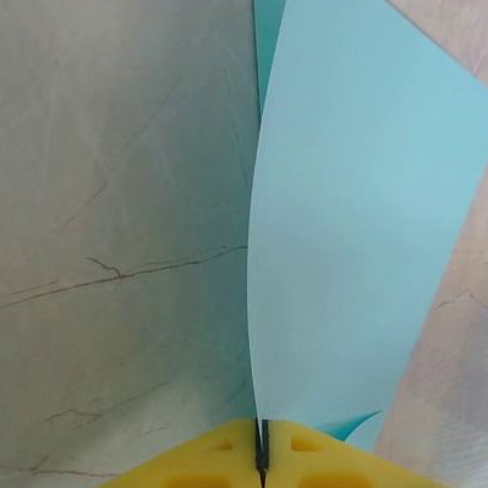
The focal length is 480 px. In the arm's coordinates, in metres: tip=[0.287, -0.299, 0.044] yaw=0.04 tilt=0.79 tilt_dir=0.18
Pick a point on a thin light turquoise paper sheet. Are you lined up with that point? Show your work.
Thin light turquoise paper sheet: at (379, 129)
Going straight down, the gripper lands at: (182, 392)
Error right in the picture: about 0.066 m
Error up in the picture: about 0.054 m
Picture right, in the arm's axes = (cos(yaw), sin(yaw)) = (cos(0.04), sin(0.04)) = (0.999, 0.040)
Picture up, in the arm's axes = (-sin(yaw), cos(yaw)) = (-0.040, 0.999)
Move = error right * picture right + error up * picture up = 0.066 * (0.999, 0.040) + 0.054 * (-0.040, 0.999) = (0.064, 0.057) m
Goal = tip + move = (0.287, -0.299) + (0.064, 0.057) = (0.351, -0.242) m
Distance to move = sqrt(0.064^2 + 0.057^2) = 0.086 m
Lined up (within 0.02 m)? 0.086 >= 0.02, so no
